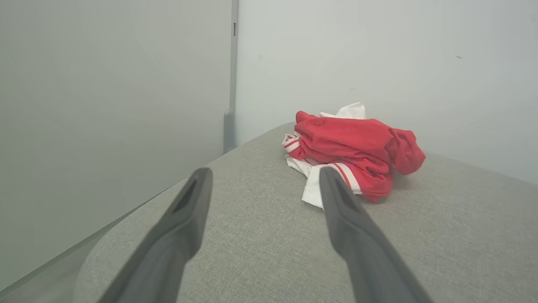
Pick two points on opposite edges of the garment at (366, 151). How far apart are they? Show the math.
True size ~ 17.6 cm
Endpoints: (287, 164), (416, 144)
Size in pixels = sqrt((416 - 287)**2 + (164 - 144)**2) = 131 px
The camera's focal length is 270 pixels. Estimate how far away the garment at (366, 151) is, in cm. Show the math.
Depth = focal length * true size / size in pixels = 270 * 17.6 / 131 = 36.3 cm
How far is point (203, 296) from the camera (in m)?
0.239
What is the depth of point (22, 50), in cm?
40.5
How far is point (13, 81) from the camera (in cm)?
40.8
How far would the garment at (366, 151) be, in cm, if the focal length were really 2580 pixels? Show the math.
Depth = focal length * true size / size in pixels = 2580 * 17.6 / 131 = 346.6 cm
